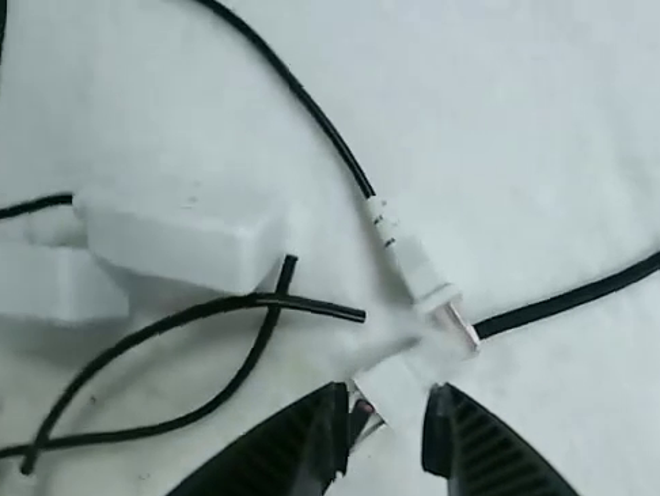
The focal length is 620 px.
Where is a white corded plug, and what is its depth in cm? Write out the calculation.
Pixel: (435, 295)
Opposite edges: (366, 209), (476, 349)
Apparent span = √((476 − 366)² + (349 − 209)²) = 178 px
Real span ≈ 5.3 cm
Distance = focal length × real span / apparent span = 620 × 5.3 / 178 = 18.5 cm
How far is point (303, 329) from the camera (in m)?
0.19
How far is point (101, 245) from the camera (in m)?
0.17
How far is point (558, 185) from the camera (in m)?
0.17
